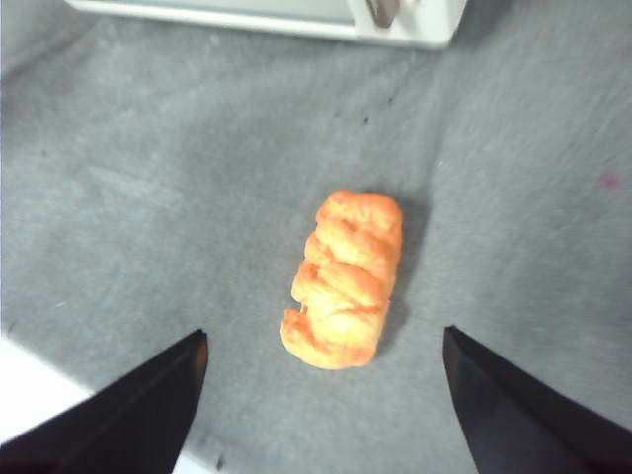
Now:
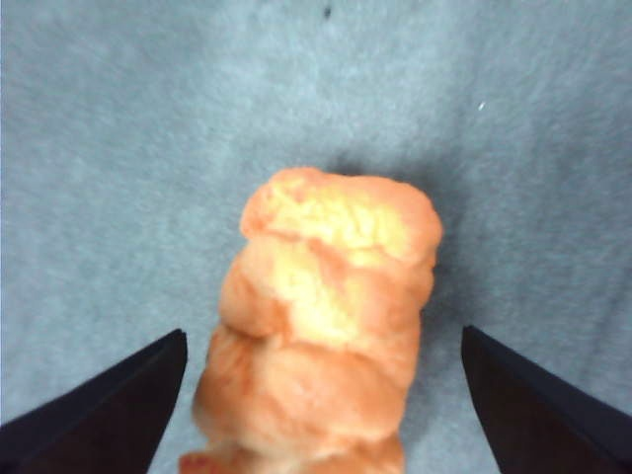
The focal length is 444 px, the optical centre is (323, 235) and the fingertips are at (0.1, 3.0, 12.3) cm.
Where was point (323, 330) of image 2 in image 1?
[345, 256]
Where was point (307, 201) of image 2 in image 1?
[343, 204]
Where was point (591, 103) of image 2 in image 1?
[500, 159]
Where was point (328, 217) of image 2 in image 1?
[351, 210]
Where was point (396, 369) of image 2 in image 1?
[377, 274]
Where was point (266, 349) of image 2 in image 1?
[322, 264]
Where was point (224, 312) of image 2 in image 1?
[307, 253]
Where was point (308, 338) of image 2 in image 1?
[339, 259]
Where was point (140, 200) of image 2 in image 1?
[273, 213]
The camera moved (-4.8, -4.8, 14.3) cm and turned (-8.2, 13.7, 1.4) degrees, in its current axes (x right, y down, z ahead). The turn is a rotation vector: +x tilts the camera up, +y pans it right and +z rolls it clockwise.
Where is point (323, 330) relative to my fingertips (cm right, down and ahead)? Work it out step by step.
Same point in image 1: (345, 256)
Lens distortion: small
With the camera's turn undone = (345, 256) rotated by (8.2, -13.7, -1.4) degrees = (237, 193)
Disparity in y = 193 - 330 = -137 px
Pixels from centre = 193 - 235 = -42 px
Depth = (focal length * move down - pixels from centre * move ahead) / disparity = (444 * (-4.8) - (-42) * 14.3) / (-137) = (-2131.2 - (-600.6)) / (-137) = -1530.6 / (-137) = 11.2 cm
Right of the camera = (x - centre x) * depth / focal length = (323 - 323) * 11.2 / 444 = 0.0 cm
Down from the camera = (y - centre y) * depth / focal length = (330 - 235) * 11.2 / 444 = 2.4 cm
Offset = (right, down, depth) - fingertips = (0.0, 2.4, 11.2) - (0.1, 3.0, 12.3) = (-0.1, -0.6, -1.1) cm
If I closed now, would that point be between the fingertips? yes
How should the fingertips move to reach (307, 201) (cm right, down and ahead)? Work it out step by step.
Same point in image 1: (343, 204)
Lens distortion: small
With the camera's turn undone = (343, 204) rotated by (8.2, -13.7, -1.4) degrees = (233, 138)
Disparity in x = 233 - 307 = -74 px
Pixels from centre = 233 - 323 = -90 px
Depth = (focal length * move right - pixels from centre * move ahead) / disparity = (444 * (-4.8) - (-90) * 14.3) / (-74) = (-2131.2 - (-1287)) / (-74) = -844.2 / (-74) = 11.4 cm
Right of the camera = (x - centre x) * depth / focal length = (307 - 323) * 11.4 / 444 = -0.4 cm
Down from the camera = (y - centre y) * depth / focal length = (201 - 235) * 11.4 / 444 = -0.9 cm
Offset = (right, down, depth) - fingertips = (-0.4, -0.9, 11.4) - (0.1, 3.0, 12.3) = (-0.5, -3.9, -0.9) cm
If I closed now, would that point be between the fingertips? no
